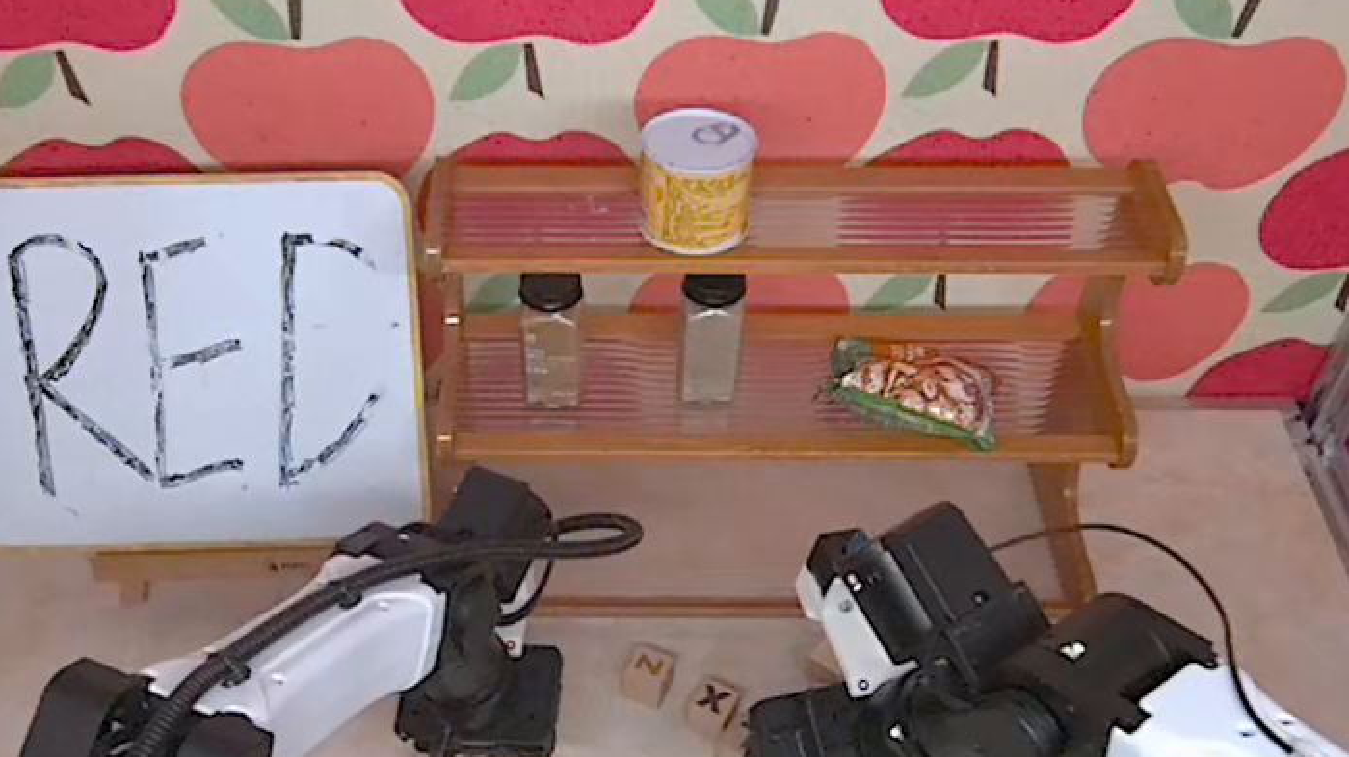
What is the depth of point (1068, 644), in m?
0.592
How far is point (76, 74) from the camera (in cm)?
102.9
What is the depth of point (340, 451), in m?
1.040
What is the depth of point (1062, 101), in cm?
105.4
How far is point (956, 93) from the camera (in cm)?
104.6
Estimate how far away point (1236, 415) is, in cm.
123.7
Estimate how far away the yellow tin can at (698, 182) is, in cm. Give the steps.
Edges: (698, 104), (698, 259)
Real size ≈ 9.9 cm
Size in pixels = 259 - 104 = 155 px
Focal length ≈ 1410 px
Depth = focal length × real size / size in pixels = 1410 × 9.9 / 155 = 90.1 cm
